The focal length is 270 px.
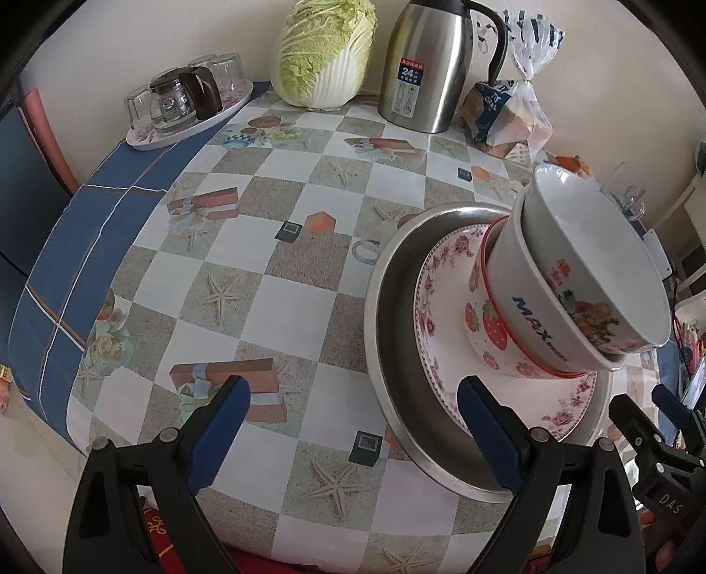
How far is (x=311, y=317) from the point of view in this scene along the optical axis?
21.8cm

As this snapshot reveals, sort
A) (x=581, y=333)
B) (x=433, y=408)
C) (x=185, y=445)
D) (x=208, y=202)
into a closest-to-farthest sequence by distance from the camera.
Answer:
(x=185, y=445), (x=581, y=333), (x=433, y=408), (x=208, y=202)

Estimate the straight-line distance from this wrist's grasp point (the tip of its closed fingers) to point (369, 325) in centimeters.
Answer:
3.6

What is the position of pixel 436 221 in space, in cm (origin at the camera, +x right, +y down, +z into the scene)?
(6.5, -6.3, 19.5)

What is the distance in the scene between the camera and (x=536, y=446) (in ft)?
0.195

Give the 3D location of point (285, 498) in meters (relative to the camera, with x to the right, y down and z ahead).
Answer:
(-0.049, 0.142, 0.157)

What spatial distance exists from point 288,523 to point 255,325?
161 mm

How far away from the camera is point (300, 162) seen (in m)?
0.296

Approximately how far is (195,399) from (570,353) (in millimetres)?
248

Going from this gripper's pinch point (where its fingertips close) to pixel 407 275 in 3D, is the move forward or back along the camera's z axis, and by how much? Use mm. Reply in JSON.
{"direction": "forward", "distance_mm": 46}

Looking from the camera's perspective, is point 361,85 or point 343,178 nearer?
point 343,178

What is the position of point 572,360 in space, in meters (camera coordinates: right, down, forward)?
(0.106, 0.028, 0.097)

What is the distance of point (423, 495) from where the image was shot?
6.46 inches

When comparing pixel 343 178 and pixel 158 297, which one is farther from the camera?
pixel 343 178

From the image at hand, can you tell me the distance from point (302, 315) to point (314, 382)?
55 millimetres

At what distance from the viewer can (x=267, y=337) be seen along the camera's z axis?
0.682 feet

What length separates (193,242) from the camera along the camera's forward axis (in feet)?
0.784

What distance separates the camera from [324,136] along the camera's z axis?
32.4cm

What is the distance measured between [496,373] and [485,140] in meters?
0.357

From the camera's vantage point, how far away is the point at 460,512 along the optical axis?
157 millimetres

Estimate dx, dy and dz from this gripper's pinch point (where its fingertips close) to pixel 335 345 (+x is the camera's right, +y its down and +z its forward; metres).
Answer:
(-0.013, -0.002, 0.080)

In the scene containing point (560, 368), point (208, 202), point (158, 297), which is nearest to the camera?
point (560, 368)

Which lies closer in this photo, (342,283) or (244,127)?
(342,283)

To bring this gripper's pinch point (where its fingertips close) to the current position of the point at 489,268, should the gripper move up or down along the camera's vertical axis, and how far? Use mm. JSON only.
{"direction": "up", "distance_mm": 54}

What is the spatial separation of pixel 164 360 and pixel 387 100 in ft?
1.484

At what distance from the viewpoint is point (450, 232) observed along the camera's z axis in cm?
19.2

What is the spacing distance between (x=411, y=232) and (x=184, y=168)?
31.9 cm
